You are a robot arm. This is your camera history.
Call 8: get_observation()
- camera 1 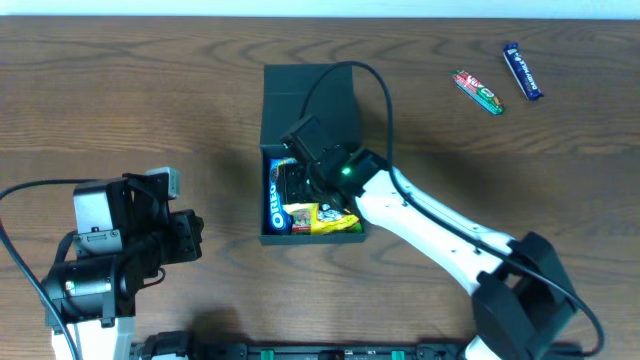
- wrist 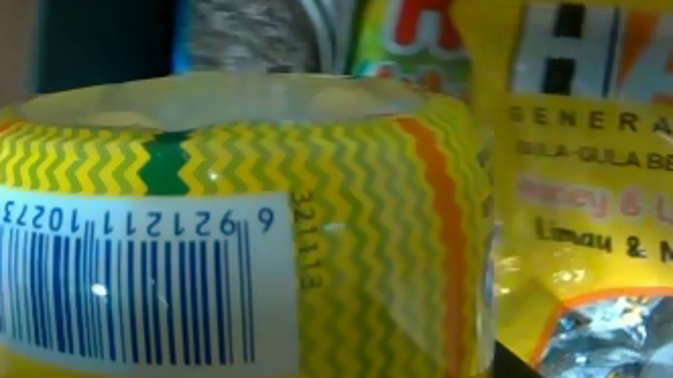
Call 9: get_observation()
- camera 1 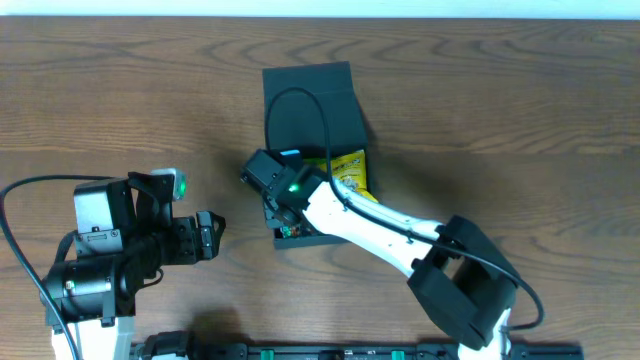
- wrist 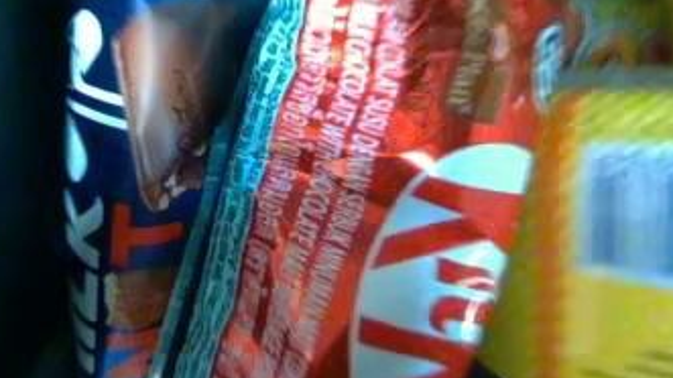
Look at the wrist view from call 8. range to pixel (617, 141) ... 129 millimeters.
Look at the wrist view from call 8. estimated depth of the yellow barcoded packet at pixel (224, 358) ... 53 millimeters.
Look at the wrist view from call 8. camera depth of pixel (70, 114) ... 63 millimeters.
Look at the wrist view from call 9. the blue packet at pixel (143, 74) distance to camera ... 73 millimeters.
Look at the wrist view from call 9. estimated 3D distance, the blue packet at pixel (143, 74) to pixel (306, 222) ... 26 millimeters.
